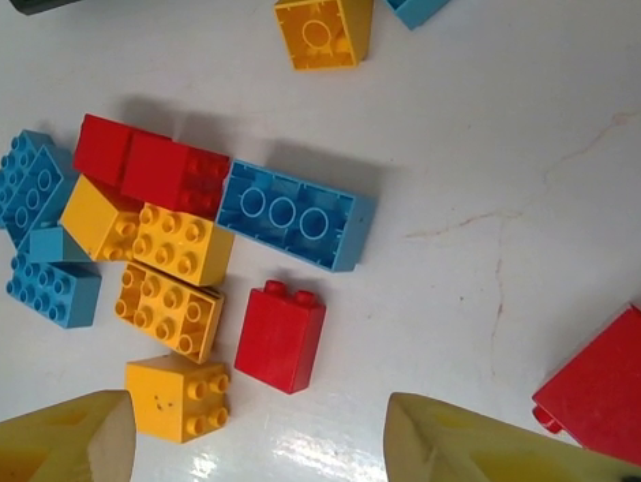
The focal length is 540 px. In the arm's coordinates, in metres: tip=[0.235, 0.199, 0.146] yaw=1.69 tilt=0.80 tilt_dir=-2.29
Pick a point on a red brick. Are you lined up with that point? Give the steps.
Red brick: at (619, 389)
Spot straight below the gripper: (457, 343)
Error right in the picture: about 0.052 m
Error up in the picture: about -0.006 m
Picture right, in the arm's axes = (cos(yaw), sin(yaw)) = (cos(1.69), sin(1.69)) = (-0.119, 0.993)
Picture up, in the arm's axes = (-sin(yaw), cos(yaw)) = (-0.993, -0.119)
Move = error right * picture right + error up * picture up = 0.052 * (-0.119, 0.993) + (-0.006) * (-0.993, -0.119) = (0.000, 0.052) m
Goal = tip + move = (0.235, 0.199) + (0.000, 0.052) = (0.235, 0.251) m
Distance to move = sqrt(0.000^2 + 0.052^2) = 0.052 m
Lined up (within 0.02 m)? 0.052 >= 0.02, so no
